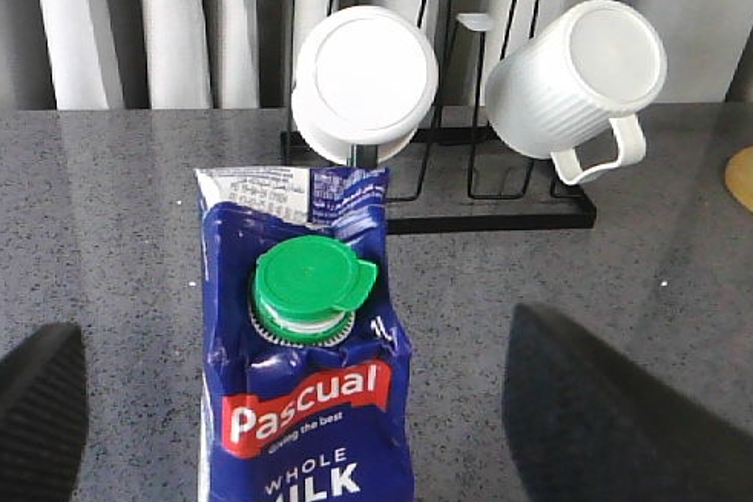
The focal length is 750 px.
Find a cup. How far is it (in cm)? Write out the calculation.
Pixel: (592, 69)
Opposite edges: (518, 151), (659, 42)
Size in the image = √((659 - 518)² + (151 - 42)²) = 178 px
Real size ≈ 11.3 cm
Distance = focal length · real size / size in the image = 750 · 11.3 / 178 = 47.6 cm
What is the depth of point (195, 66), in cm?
66.4
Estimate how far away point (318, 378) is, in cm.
21.5
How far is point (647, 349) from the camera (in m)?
0.461
